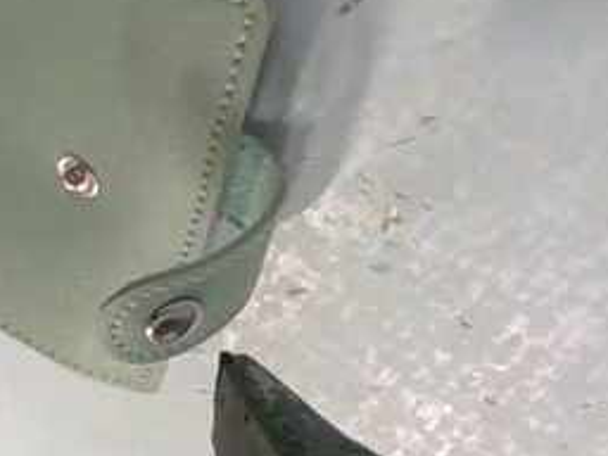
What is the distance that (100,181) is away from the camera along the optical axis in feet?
0.60

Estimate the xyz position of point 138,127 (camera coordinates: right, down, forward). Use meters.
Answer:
(-0.028, -0.017, 0.170)

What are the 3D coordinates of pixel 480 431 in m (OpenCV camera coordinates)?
(0.032, 0.038, 0.203)

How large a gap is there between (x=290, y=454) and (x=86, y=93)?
88 millimetres

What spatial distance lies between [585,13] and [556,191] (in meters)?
0.03

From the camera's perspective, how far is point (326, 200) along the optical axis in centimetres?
18.3

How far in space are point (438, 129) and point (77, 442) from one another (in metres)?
0.15

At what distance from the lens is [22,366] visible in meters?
0.26

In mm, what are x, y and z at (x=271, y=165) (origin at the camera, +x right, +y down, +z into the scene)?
(-6, -10, 174)

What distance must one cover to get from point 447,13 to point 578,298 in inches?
2.07

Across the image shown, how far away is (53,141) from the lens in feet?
0.59

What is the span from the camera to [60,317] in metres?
0.21

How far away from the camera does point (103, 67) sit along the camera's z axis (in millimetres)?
165

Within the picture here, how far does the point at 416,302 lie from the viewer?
19.0cm

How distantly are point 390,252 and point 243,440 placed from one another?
0.07 meters

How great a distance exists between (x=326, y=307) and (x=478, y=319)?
1.12 inches

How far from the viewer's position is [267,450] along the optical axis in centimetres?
10.6

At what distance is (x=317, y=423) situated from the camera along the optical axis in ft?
0.38
